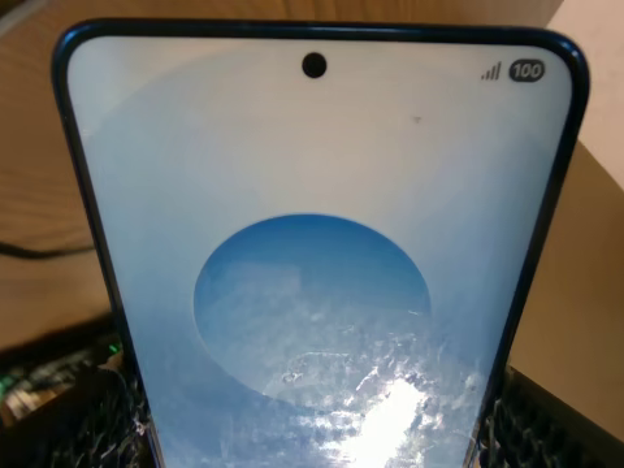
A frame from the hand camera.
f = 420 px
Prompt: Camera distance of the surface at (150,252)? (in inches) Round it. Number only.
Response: 3

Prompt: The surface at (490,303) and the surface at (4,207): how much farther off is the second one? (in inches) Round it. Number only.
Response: 5

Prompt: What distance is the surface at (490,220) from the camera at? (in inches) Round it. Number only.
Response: 3

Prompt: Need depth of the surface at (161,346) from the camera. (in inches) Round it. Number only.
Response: 3

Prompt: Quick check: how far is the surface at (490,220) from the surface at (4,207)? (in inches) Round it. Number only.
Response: 9

